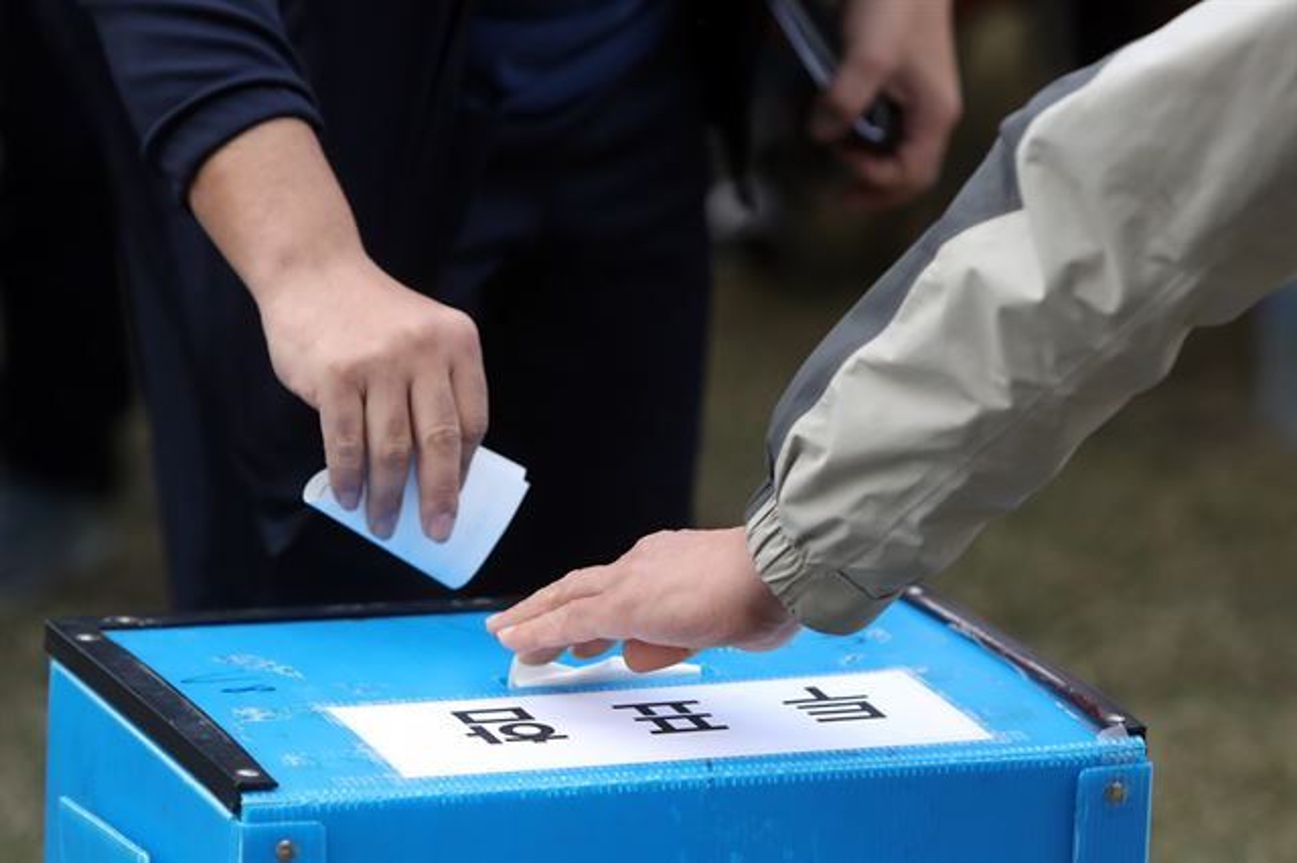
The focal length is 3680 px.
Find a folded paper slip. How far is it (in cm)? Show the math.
Location: (469, 527)
Edges: (302, 499), (517, 509)
Size in pixels = √((517 − 302)² + (509 − 499)²) = 215 px
Actual size ≈ 13.3 cm
Depth = focal length × actual size ÷ size in pixels = 3680 × 13.3 ÷ 215 = 227.6 cm
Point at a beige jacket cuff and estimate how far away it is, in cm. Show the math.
Location: (807, 582)
Edges: (746, 529), (864, 626)
Size in pixels = √((864 − 746)² + (626 − 529)²) = 153 px
Actual size ≈ 8.5 cm
Depth = focal length × actual size ÷ size in pixels = 3680 × 8.5 ÷ 153 = 204.4 cm
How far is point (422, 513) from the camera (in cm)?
224.7
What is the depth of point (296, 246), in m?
2.272
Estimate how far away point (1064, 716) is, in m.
2.230
